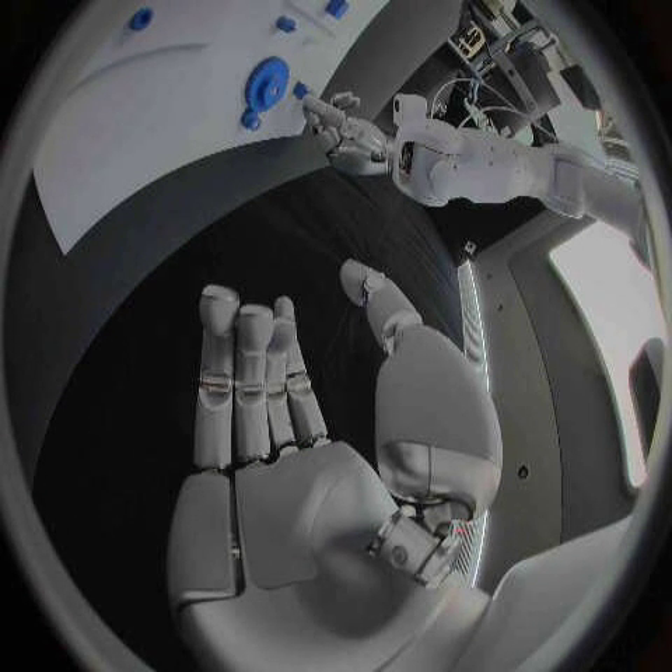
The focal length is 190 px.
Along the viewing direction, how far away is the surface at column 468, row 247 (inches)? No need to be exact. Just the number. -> 93
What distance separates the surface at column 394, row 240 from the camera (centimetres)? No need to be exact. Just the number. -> 142
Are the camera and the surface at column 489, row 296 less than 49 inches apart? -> No
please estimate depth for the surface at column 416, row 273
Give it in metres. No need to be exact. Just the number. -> 1.55
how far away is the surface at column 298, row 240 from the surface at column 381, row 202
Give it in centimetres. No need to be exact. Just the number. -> 98
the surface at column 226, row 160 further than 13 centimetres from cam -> Yes
